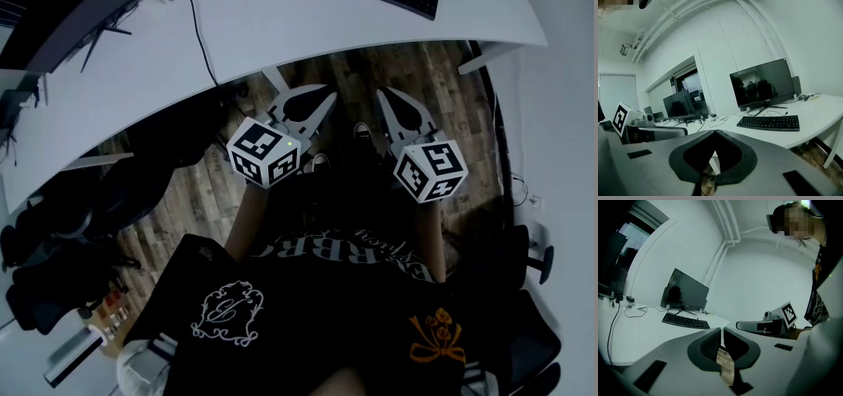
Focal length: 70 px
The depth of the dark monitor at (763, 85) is 66 cm.
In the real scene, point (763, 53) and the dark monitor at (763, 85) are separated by 52 cm, point to point.
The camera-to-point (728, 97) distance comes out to 99 cm.
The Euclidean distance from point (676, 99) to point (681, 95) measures 13 cm.
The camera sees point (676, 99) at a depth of 93 cm.
